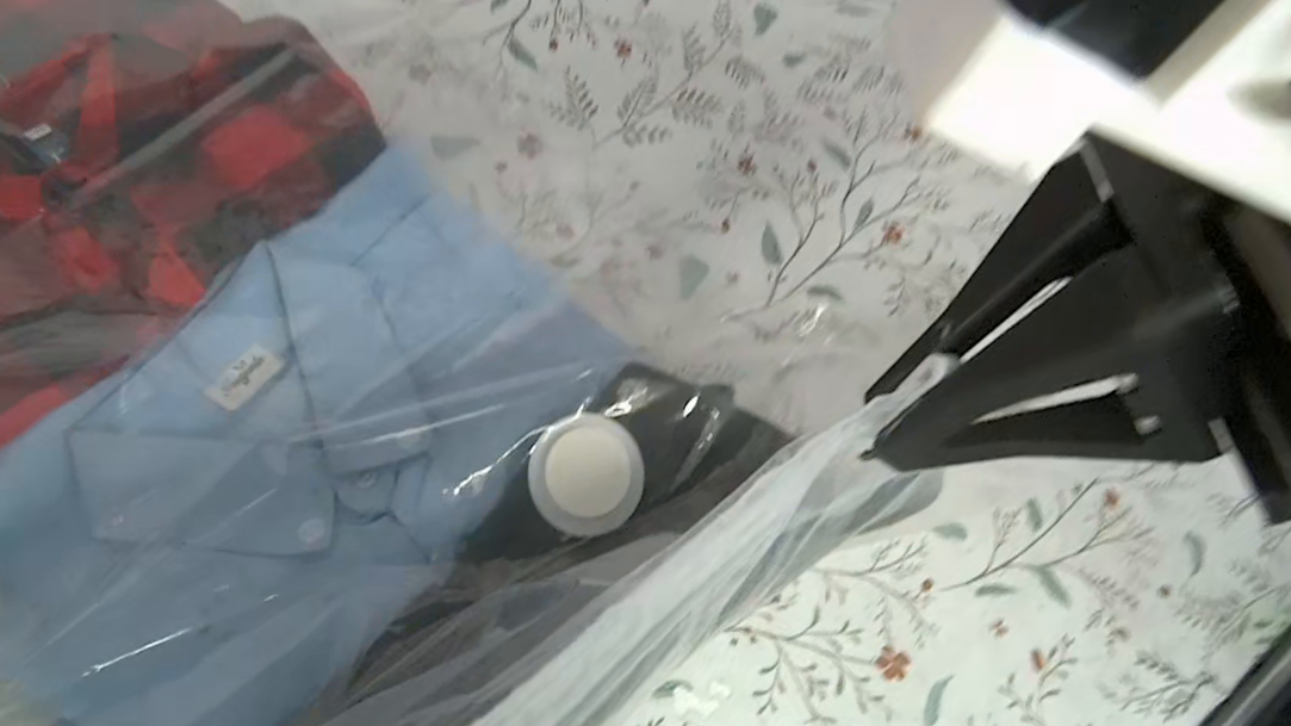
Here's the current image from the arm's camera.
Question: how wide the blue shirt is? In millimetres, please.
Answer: I'd estimate 164 mm.

